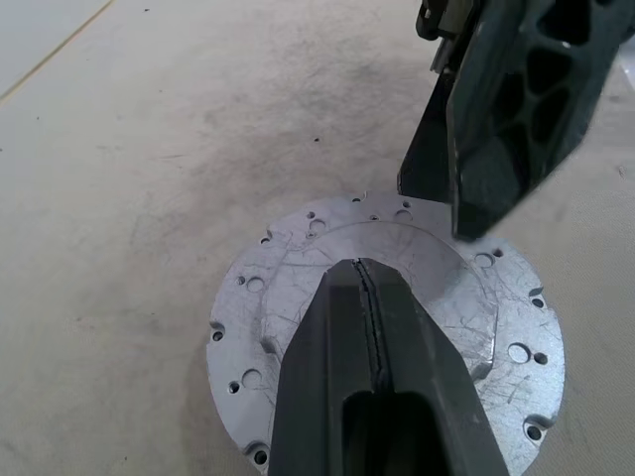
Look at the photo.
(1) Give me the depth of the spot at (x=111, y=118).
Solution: 20.0 centimeters
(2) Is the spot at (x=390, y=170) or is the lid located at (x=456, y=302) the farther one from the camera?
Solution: The spot at (x=390, y=170)
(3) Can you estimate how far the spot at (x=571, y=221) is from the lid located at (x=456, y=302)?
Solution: 7.7 centimeters
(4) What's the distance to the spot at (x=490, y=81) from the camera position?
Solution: 7.3 centimeters
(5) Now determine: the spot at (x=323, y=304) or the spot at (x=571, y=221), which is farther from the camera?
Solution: The spot at (x=571, y=221)
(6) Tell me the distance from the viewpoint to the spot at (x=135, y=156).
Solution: 18.3 centimeters
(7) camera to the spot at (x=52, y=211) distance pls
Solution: 16.7 centimeters
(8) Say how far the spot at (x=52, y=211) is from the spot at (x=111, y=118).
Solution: 6.1 centimeters
